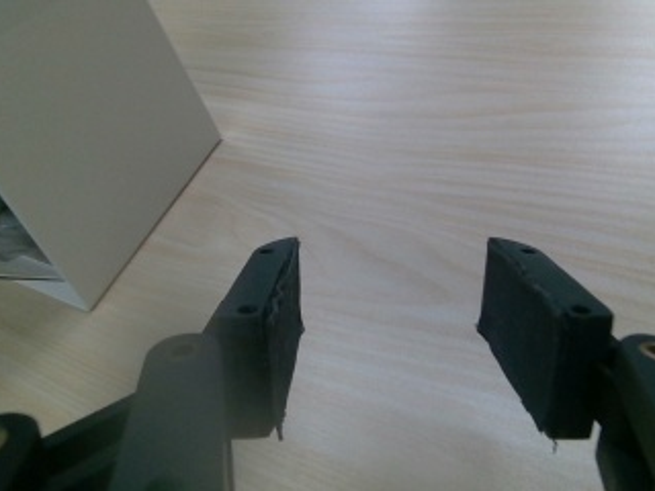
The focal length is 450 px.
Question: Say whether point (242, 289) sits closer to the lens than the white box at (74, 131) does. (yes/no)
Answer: Yes

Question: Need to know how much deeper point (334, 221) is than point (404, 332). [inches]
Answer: 1.6 inches

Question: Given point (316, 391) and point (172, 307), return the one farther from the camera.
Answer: Point (172, 307)

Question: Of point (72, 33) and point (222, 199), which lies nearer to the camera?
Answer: Point (72, 33)

